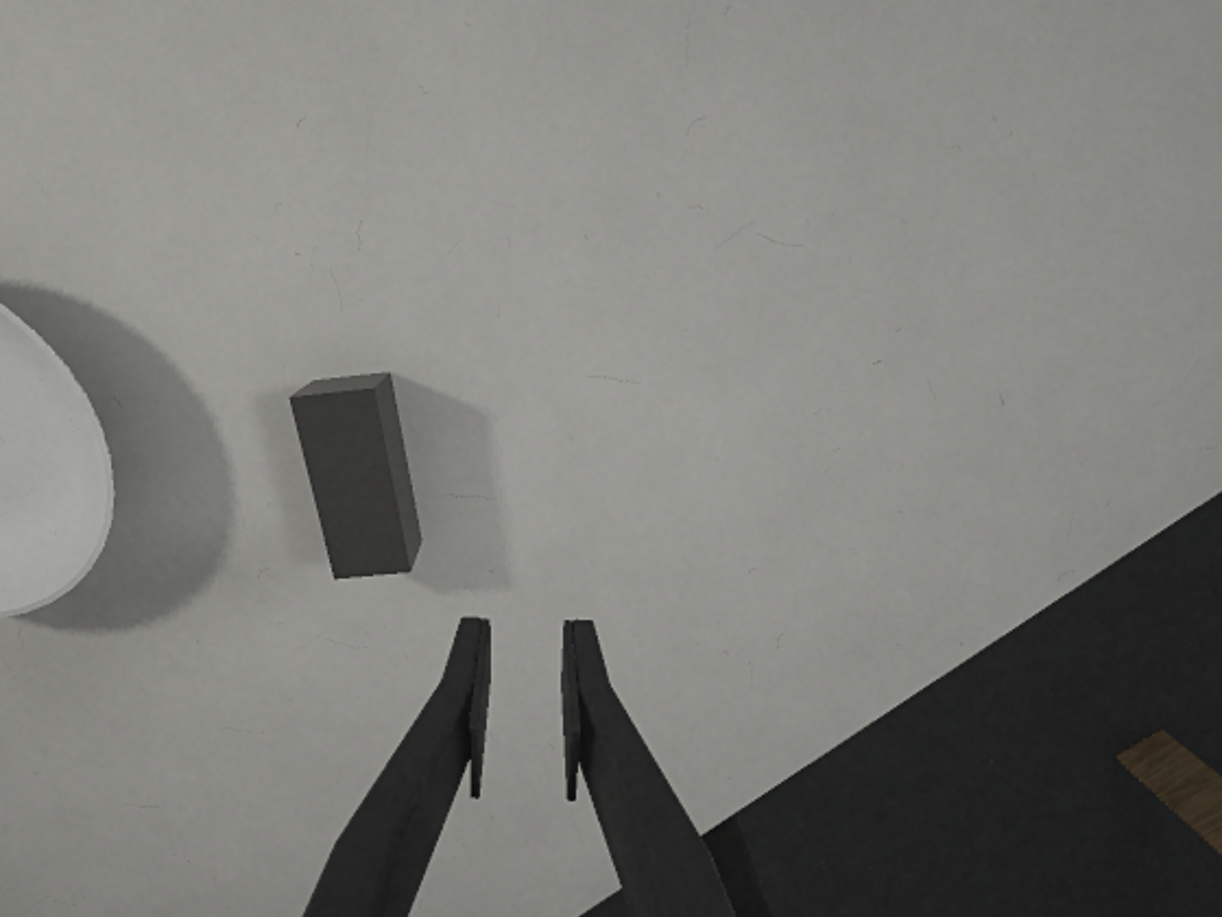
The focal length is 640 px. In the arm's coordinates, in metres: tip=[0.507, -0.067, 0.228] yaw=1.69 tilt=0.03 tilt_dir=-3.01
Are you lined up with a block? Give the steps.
Block: pixel (358, 474)
Where the gripper would land: (530, 466)
Offset right in the image ≈ -0.073 m
Offset up in the image ≈ 0.006 m
Image right, in the arm's axes = (cos(yaw), sin(yaw)) = (cos(1.69), sin(1.69)) = (-0.119, 0.993)
Image up, in the arm's axes = (-sin(yaw), cos(yaw)) = (-0.993, -0.119)
Move = offset right * image right + offset up * image up = -0.073 * (-0.119, 0.993) + 0.006 * (-0.993, -0.119) = (0.003, -0.073) m
Target = tip + move = (0.507, -0.067) + (0.003, -0.073) = (0.510, -0.140) m
Distance to move = sqrt(0.003^2 + (-0.073)^2) = 0.073 m
Lined up (within 0.02 m)? 0.073 >= 0.02, so no
